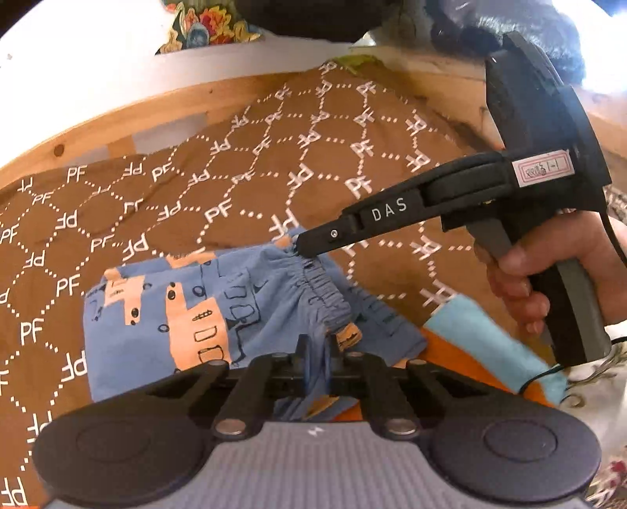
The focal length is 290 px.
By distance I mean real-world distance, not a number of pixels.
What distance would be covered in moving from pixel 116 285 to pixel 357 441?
0.214 m

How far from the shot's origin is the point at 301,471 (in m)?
0.047

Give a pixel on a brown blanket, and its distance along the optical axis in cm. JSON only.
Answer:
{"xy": [274, 176], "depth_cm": 33.3}

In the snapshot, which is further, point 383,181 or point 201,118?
point 201,118

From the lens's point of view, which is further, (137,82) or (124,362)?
(137,82)

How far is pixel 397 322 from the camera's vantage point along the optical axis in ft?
0.679

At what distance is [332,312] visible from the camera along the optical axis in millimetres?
154

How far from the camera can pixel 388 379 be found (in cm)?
8.2

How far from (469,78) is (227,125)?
456 mm

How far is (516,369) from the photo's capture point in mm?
170

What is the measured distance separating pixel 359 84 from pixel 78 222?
464mm

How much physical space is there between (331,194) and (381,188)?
0.062 meters

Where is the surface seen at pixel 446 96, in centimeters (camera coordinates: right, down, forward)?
(25.6, -34.3, 45.7)

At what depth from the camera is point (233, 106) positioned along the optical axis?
46.3cm

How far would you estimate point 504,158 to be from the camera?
10.1cm

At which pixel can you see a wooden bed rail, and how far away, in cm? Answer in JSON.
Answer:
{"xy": [118, 114], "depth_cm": 33.5}

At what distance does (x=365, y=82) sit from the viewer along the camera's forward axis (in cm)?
40.4

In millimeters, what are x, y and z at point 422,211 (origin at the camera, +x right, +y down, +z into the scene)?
(46, -26, 119)

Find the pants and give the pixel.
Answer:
[165,329]

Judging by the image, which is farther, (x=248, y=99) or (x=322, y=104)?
(x=248, y=99)
